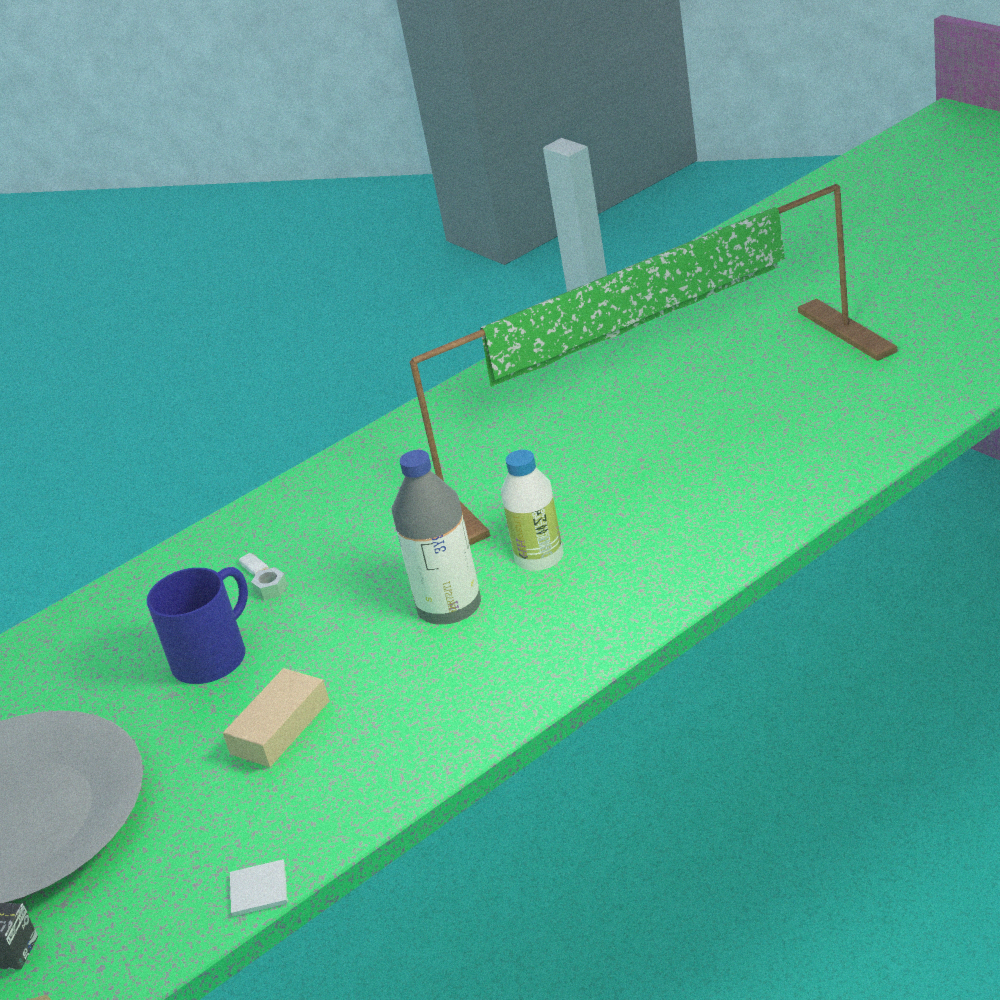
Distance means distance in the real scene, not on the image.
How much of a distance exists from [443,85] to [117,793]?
7.613 ft

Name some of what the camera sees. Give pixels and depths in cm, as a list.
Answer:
- box [276, 717]: 169.6 cm
- bottle [530, 513]: 182.4 cm

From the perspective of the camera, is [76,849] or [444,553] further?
[444,553]

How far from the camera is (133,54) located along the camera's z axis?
14.138 feet

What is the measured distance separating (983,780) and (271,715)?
43.86 inches

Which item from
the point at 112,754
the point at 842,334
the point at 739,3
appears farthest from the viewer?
the point at 739,3

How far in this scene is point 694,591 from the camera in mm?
1793

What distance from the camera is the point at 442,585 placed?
1789mm

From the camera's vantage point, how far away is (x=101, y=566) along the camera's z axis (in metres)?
3.145

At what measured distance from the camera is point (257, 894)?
1.544 m

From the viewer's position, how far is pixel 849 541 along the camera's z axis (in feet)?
9.311

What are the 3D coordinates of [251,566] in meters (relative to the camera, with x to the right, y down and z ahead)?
(-0.277, 0.074, 1.947)

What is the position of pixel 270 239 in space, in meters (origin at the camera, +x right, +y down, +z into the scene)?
(-0.544, -0.618, 4.146)

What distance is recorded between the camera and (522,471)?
1808 mm

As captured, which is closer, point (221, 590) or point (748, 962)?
point (221, 590)

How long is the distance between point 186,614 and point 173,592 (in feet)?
0.254

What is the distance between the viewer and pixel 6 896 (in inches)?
61.96

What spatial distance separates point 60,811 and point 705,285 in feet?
2.997
